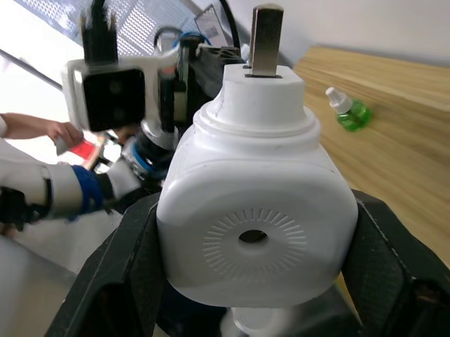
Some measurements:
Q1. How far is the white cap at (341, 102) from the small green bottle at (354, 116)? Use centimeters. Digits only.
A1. 3.0

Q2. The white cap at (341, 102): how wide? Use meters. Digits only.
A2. 0.026

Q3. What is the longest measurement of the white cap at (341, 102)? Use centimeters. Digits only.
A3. 4.6

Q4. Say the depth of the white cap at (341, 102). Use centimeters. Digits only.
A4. 40.6

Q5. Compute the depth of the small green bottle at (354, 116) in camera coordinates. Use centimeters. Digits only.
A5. 41.2

